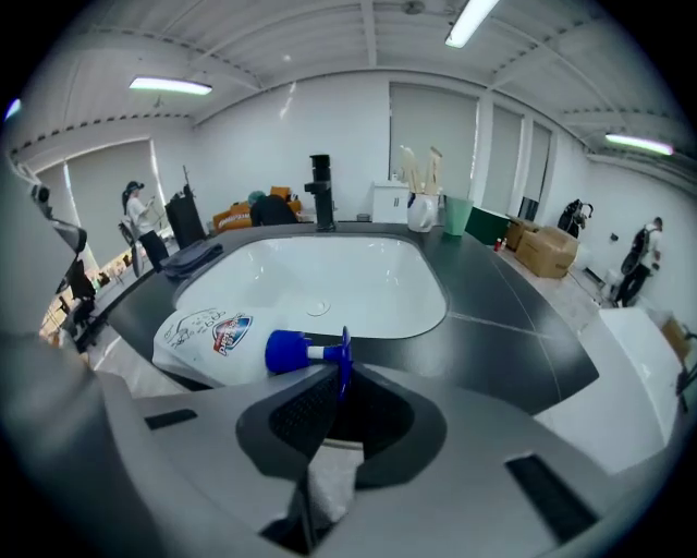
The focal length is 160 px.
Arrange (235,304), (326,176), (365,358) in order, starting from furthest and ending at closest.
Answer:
(326,176) > (235,304) > (365,358)

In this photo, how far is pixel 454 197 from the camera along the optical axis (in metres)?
0.341

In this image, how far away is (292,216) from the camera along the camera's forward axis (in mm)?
1580

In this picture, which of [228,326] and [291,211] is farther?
[291,211]

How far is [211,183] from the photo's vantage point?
2.627m

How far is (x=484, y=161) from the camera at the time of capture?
1.997 m

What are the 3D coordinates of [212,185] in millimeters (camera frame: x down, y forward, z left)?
(-2041, 2655, 2924)

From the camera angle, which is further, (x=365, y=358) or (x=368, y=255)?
(x=368, y=255)

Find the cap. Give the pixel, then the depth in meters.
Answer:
(290,350), 0.111 meters

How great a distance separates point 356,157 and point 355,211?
0.951m

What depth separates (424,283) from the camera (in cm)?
24.6

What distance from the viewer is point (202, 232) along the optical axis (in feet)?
7.511

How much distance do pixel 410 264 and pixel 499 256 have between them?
7.97 inches

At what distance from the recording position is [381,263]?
380 mm

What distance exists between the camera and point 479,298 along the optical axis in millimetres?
180

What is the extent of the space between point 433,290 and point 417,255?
0.372 ft

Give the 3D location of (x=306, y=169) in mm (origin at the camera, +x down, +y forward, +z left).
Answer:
(-1951, 2527, 739)

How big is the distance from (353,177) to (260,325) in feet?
10.009
